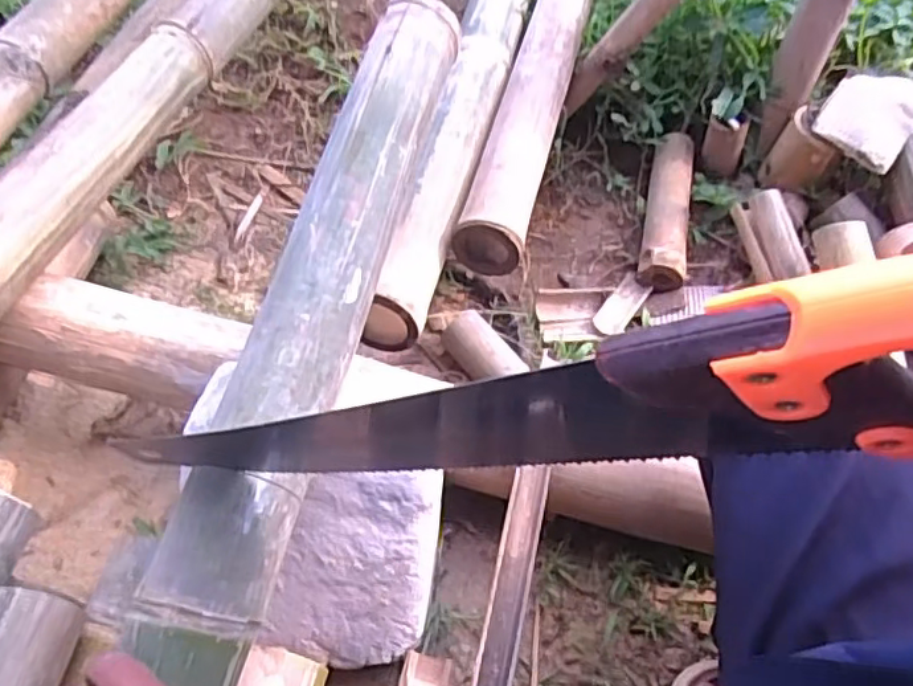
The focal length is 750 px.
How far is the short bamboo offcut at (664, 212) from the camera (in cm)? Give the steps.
Edges: (670, 133), (660, 292)
Actual size ≈ 20.1 cm
Apparent size = sqrt((670 - 660)^2 + (292 - 133)^2) = 159 px
Depth = focal length * actual size / apparent size = 750 * 20.1 / 159 = 94.8 cm
